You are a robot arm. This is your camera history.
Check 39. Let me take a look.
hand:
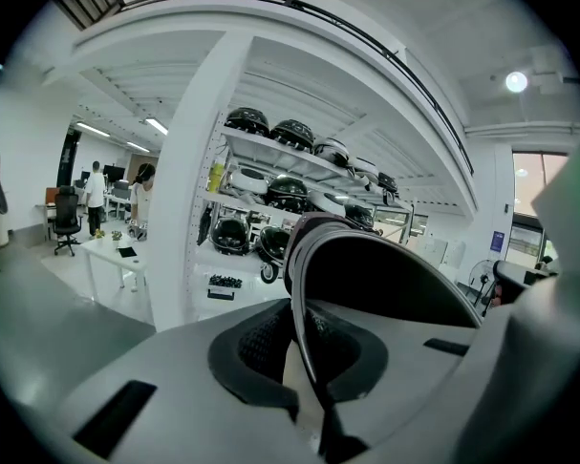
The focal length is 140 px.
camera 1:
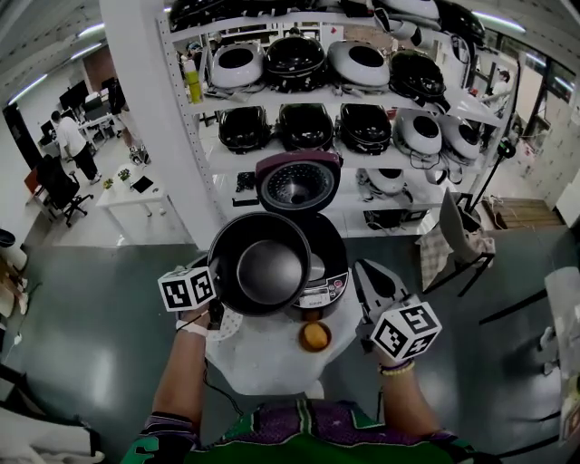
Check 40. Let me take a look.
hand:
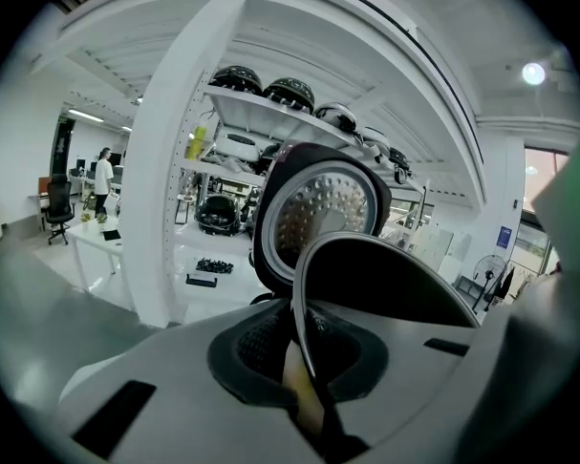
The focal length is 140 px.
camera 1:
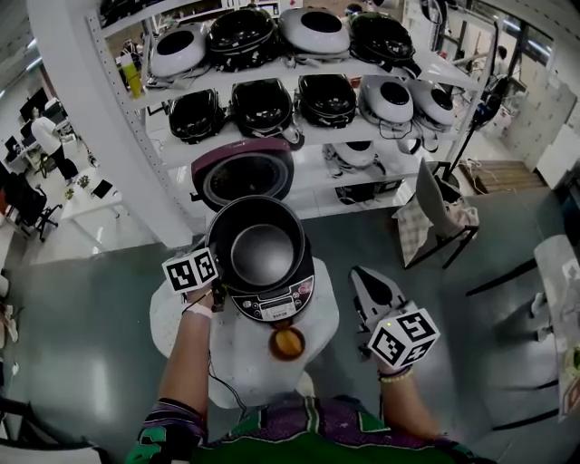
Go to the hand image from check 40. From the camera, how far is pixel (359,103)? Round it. 1.4 metres.
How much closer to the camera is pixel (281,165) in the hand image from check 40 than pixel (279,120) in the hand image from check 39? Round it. 1.9 metres.
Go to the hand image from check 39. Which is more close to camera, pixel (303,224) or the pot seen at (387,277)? The pot seen at (387,277).
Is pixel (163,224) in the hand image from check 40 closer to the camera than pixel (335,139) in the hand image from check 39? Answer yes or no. Yes.
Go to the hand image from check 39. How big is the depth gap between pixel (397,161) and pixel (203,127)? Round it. 1.5 metres.
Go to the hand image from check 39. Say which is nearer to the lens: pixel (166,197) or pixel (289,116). Pixel (166,197).
